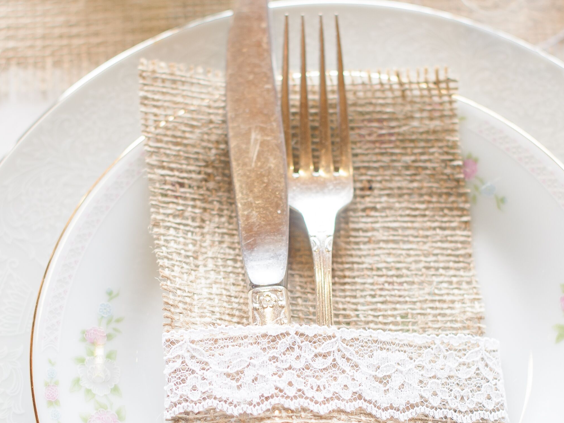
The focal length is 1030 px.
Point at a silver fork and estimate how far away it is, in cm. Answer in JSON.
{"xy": [326, 178], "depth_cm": 36.9}
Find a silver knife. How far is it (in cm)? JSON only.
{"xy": [257, 151], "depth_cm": 36.2}
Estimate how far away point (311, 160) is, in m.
0.37
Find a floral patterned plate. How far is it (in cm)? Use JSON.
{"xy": [526, 312], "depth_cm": 37.8}
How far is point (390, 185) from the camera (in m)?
0.38
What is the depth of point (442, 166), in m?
0.38
